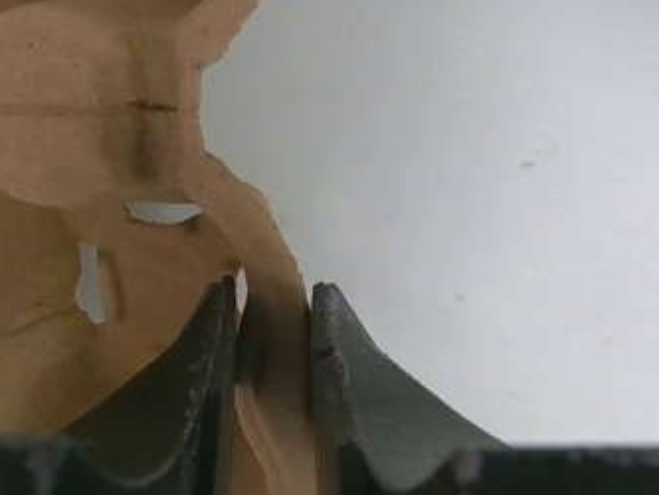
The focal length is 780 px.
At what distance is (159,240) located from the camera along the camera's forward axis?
0.183 m

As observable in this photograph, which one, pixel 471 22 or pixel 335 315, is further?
pixel 471 22

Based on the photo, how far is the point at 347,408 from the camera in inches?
3.43

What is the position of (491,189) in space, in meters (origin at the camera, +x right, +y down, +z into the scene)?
(0.041, -0.015, 0.199)

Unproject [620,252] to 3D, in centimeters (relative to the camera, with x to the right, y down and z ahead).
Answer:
(7.4, 0.1, 20.3)

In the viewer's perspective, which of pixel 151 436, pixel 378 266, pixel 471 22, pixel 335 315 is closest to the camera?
pixel 151 436

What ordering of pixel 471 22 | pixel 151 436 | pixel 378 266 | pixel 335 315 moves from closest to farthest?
pixel 151 436 → pixel 335 315 → pixel 471 22 → pixel 378 266

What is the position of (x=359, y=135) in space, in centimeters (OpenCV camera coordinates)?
(0.7, -2.9, 19.6)

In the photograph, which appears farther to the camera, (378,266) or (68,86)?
(378,266)

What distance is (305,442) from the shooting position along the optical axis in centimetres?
14.6

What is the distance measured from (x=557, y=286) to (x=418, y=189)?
45 mm

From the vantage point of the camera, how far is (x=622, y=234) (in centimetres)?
20.1

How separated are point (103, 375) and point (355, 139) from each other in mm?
88

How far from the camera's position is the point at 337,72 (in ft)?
0.628

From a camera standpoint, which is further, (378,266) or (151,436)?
(378,266)

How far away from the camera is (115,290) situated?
0.195m

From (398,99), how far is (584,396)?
9.6 centimetres

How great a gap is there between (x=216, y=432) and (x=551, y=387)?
157mm

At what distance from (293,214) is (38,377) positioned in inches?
2.95

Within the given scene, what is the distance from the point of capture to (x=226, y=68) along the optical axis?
192 mm

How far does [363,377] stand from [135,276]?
0.108m

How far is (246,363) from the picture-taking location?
14.0 cm

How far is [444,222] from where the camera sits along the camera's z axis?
0.203 m
